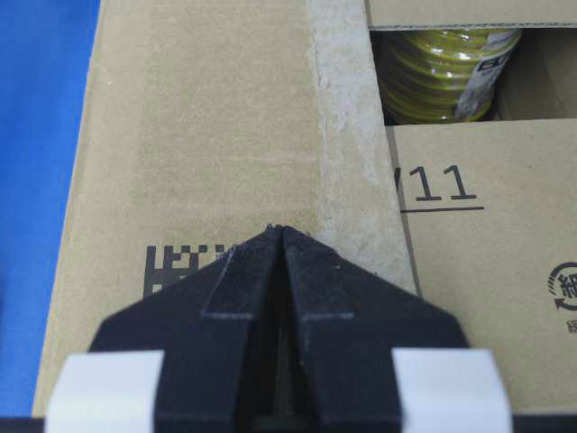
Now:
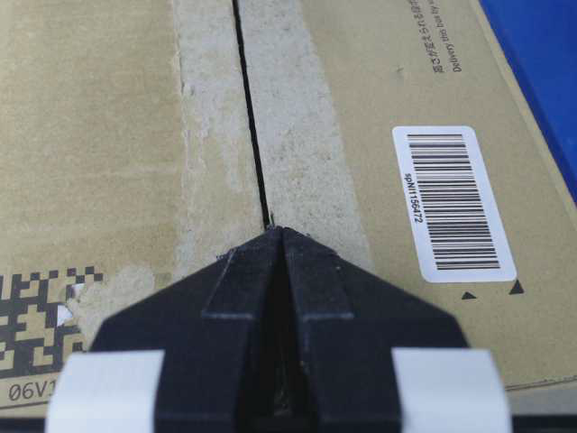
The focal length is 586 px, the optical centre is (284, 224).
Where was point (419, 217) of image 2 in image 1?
moved
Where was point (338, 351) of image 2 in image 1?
on the gripper
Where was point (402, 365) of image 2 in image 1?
on the gripper
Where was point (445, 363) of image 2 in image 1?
on the gripper
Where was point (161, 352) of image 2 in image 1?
on the gripper
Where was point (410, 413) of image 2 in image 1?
on the gripper
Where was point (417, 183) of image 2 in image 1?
moved
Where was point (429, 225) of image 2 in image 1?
moved
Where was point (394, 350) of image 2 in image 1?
on the gripper
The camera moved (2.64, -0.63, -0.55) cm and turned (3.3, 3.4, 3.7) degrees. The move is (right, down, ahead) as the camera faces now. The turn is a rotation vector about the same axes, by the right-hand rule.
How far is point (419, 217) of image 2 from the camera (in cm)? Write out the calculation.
Same point in image 1: it moved, so can't triangulate
Estimated depth ≈ 18.0 cm
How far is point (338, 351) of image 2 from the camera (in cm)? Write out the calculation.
Same point in image 1: it moves with the camera, so can't triangulate
Estimated depth ≈ 8.5 cm
